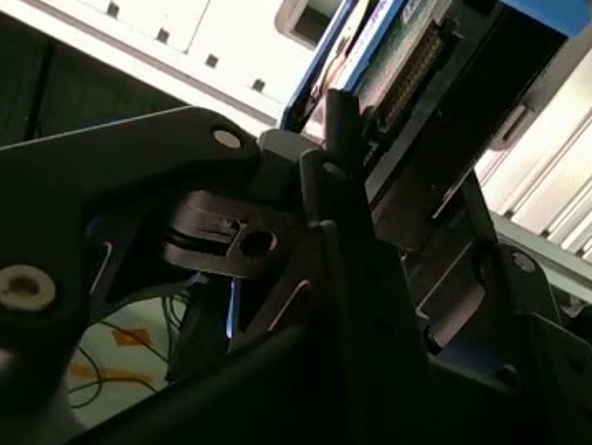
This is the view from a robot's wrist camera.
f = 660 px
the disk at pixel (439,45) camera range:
12.5 cm
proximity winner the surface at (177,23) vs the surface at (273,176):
The surface at (273,176)
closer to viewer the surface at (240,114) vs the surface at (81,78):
The surface at (240,114)
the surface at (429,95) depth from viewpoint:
12.7 cm
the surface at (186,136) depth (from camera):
10.8 cm
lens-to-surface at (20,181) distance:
8.7 cm
